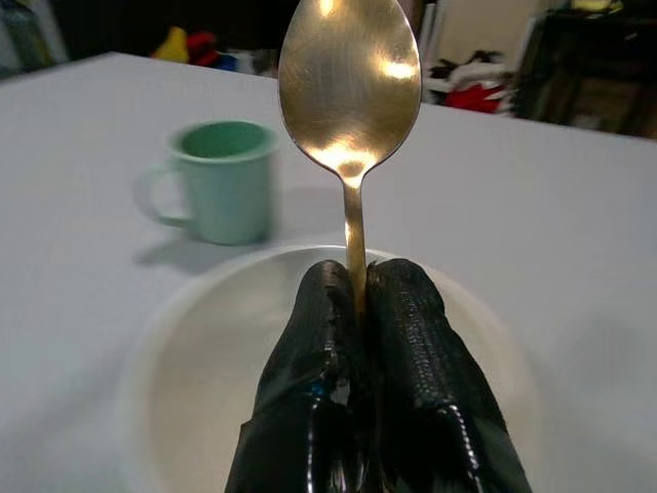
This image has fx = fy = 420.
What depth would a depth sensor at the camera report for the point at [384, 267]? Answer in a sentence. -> The point at [384, 267] sits about 93 millimetres away.
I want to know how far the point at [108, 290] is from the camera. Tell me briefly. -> Maybe 295 millimetres.
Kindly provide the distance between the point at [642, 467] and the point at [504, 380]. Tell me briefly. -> Best guess: 92 millimetres.
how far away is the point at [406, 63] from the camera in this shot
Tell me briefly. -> Close to 117 millimetres.
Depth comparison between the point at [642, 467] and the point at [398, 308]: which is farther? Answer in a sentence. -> The point at [642, 467] is deeper.
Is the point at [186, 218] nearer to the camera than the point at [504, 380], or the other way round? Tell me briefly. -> Looks like the point at [504, 380].
